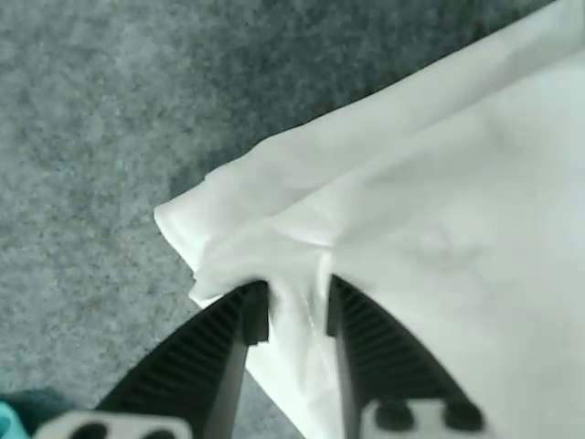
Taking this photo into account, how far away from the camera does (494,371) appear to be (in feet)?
0.499

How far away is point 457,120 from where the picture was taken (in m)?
0.117

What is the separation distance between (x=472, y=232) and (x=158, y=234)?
104 millimetres

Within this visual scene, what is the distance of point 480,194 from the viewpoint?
5.04 inches

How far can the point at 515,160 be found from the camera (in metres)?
0.124

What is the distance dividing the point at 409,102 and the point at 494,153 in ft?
0.097

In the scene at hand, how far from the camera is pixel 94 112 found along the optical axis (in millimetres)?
125

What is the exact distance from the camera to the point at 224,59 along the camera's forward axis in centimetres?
11.9

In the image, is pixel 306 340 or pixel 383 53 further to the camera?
pixel 306 340

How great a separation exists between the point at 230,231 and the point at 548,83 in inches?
3.94

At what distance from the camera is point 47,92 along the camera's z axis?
4.80 inches

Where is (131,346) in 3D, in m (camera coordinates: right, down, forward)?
(-0.062, 0.048, 0.160)

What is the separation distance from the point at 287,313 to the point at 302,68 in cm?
7.7

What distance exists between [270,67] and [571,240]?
0.364 feet

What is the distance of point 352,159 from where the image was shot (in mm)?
122

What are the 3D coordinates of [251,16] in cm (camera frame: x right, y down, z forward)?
(-1.1, -5.7, 11.5)

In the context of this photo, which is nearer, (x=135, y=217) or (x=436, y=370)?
(x=436, y=370)

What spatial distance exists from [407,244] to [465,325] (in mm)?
39

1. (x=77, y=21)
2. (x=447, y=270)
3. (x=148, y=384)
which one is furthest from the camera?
(x=447, y=270)

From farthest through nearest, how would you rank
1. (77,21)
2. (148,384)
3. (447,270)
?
(447,270) → (77,21) → (148,384)

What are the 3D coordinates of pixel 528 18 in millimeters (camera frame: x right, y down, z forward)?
(65, -55, 113)

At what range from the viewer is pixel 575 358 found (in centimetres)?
15.1
